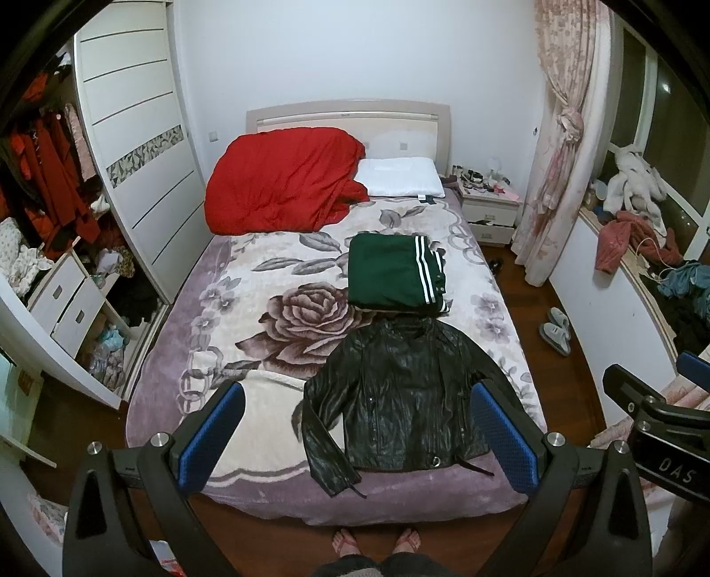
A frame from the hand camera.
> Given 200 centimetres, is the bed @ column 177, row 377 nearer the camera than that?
Yes
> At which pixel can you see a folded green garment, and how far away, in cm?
column 391, row 270, 91.3 centimetres
